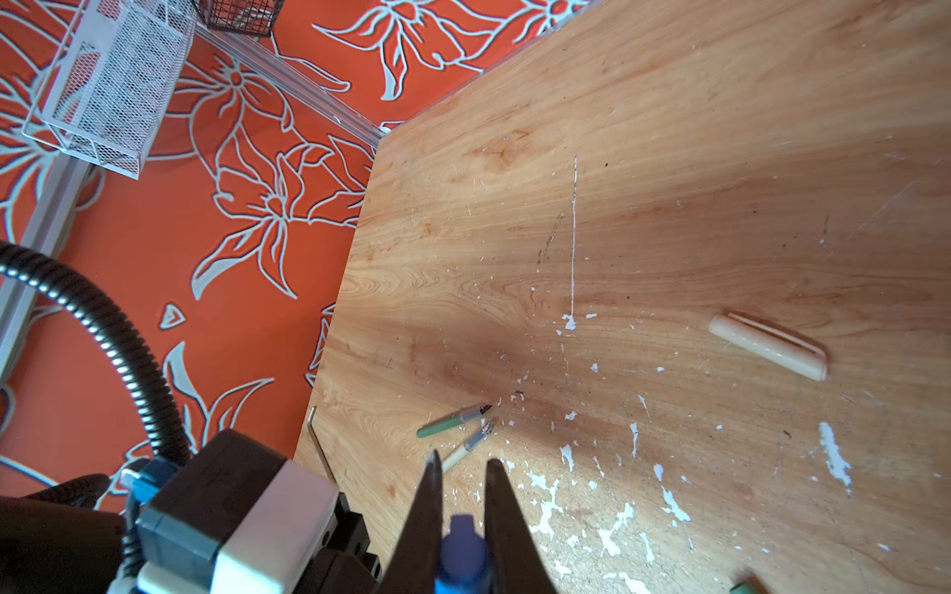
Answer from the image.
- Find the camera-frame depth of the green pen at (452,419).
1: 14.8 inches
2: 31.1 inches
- 1
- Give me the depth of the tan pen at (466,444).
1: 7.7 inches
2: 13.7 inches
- 2
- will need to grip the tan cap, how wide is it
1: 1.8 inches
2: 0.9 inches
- 2
